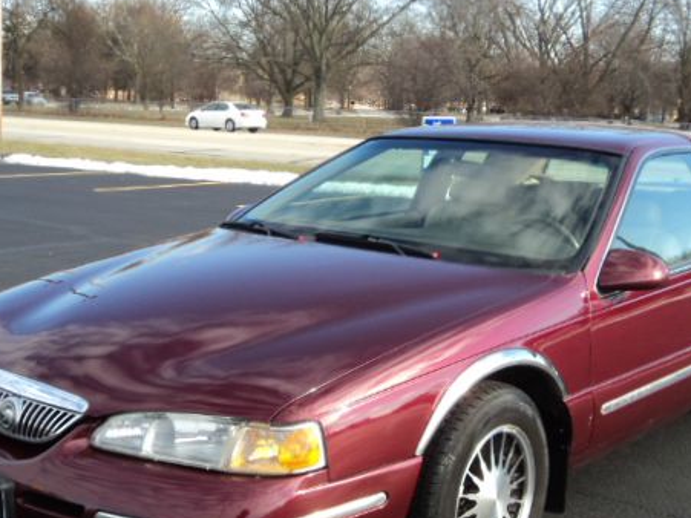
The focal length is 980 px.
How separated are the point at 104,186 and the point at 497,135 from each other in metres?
13.8

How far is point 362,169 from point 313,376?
2.06 meters

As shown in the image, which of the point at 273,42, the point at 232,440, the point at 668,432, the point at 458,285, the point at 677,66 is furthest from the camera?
the point at 273,42

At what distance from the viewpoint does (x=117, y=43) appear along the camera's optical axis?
7030cm

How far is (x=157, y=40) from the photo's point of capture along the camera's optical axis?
2628 inches

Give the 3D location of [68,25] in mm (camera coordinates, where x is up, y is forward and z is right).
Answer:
(16042, 69170, -19036)

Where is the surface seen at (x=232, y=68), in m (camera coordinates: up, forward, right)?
(12.37, 64.69, -7.34)

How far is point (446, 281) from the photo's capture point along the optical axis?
11.1 ft

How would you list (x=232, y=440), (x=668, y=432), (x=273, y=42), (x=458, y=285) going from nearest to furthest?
(x=232, y=440) < (x=458, y=285) < (x=668, y=432) < (x=273, y=42)

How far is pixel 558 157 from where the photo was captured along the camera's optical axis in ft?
13.4

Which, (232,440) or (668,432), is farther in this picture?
(668,432)

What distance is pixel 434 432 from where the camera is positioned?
2871 mm

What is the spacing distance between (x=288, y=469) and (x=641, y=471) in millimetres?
2396

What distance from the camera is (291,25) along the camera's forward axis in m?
58.6

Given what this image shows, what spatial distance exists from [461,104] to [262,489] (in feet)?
156

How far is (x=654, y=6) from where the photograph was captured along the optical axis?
5048 cm

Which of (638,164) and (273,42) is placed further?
(273,42)

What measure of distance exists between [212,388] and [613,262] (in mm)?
1648

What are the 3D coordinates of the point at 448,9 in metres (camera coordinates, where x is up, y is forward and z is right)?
(13.48, 53.53, 5.58)

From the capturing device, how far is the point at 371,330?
2.96 m

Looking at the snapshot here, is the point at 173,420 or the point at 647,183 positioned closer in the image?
the point at 173,420

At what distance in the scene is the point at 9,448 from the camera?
2.82 meters

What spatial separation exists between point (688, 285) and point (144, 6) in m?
69.7
